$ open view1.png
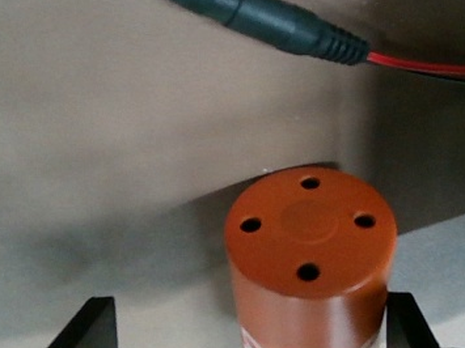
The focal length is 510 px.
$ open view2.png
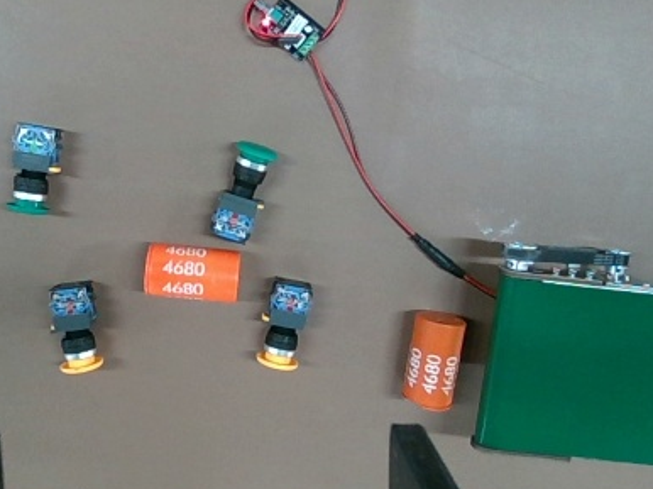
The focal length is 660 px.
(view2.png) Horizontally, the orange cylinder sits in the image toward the left.
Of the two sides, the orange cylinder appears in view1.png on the right.
